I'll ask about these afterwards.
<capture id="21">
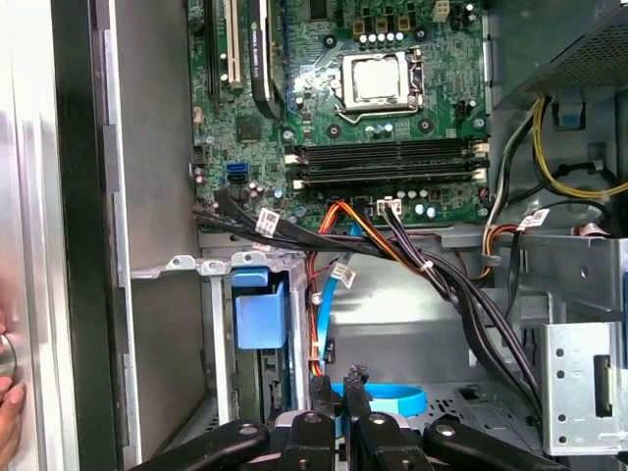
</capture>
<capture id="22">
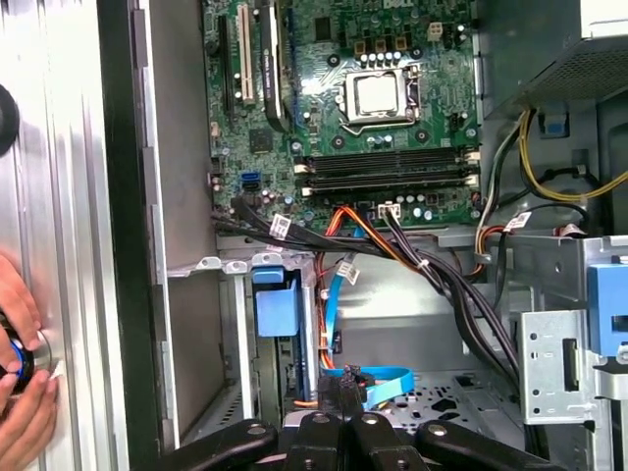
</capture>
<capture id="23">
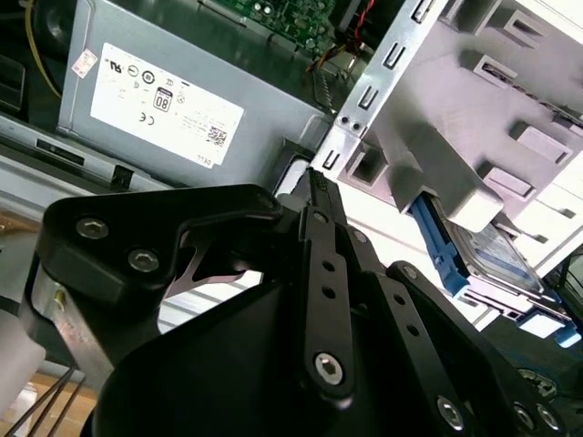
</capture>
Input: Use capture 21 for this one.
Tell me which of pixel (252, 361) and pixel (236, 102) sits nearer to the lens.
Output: Pixel (252, 361).
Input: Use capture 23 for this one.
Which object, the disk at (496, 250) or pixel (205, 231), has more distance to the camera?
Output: The disk at (496, 250).
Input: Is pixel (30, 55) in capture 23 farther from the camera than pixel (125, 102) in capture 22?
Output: Yes.
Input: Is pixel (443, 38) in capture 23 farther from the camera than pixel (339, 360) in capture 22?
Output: No.
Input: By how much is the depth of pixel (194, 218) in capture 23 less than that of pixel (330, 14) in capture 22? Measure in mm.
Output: 259 millimetres.
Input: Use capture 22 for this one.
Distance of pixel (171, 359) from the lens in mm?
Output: ~216 millimetres.
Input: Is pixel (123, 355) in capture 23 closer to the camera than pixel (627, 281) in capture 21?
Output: Yes.
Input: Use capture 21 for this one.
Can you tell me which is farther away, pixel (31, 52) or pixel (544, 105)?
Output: Pixel (31, 52).
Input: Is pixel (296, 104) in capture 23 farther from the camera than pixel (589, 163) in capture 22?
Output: No.
